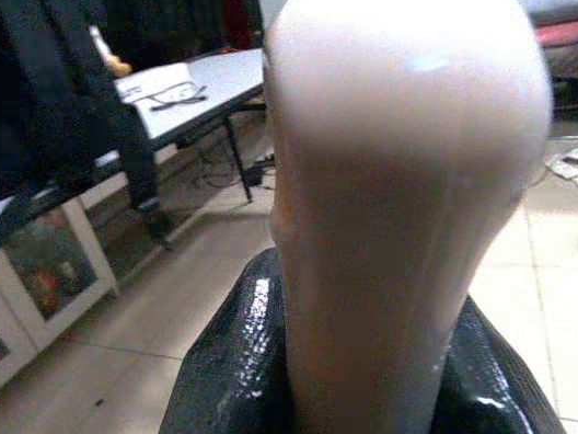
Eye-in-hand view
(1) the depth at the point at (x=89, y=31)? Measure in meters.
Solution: The point at (x=89, y=31) appears at a camera distance of 0.535 meters.
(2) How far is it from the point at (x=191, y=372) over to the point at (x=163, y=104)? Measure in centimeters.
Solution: The Euclidean distance from the point at (x=191, y=372) to the point at (x=163, y=104) measures 95.4 centimeters.
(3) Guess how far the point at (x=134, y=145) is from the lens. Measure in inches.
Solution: The distance between the lens and the point at (x=134, y=145) is 22.6 inches.
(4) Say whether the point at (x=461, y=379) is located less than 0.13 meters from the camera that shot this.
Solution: yes
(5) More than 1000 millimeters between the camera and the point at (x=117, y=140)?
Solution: no
